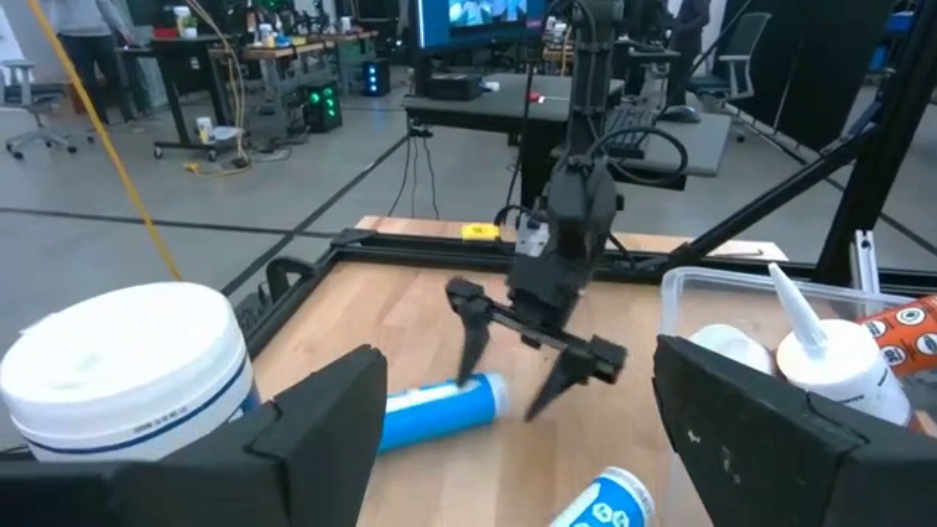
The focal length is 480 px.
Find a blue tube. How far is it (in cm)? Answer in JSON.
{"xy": [434, 410], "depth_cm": 42.5}
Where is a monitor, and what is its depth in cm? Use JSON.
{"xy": [460, 24], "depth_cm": 122.4}
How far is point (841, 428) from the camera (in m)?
0.062
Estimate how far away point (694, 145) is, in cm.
112.2
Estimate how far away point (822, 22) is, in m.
3.706
